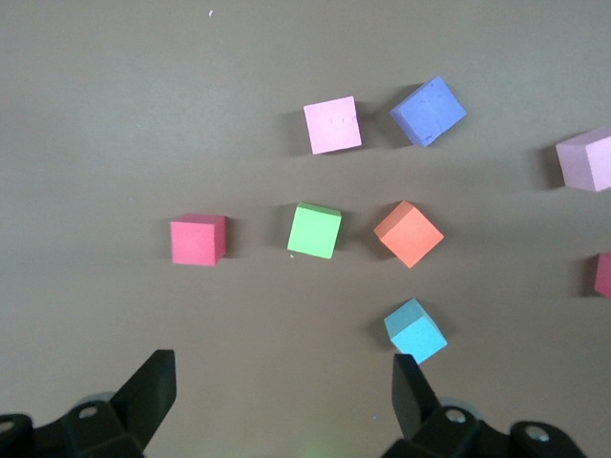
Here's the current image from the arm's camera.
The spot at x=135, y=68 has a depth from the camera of 50.3 cm.
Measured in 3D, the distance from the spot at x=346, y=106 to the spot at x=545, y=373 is 53.3 cm.
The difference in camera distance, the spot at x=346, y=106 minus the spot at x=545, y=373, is -14.4 cm.
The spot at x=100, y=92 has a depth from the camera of 51.2 cm.
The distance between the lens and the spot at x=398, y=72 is 49.6 cm.
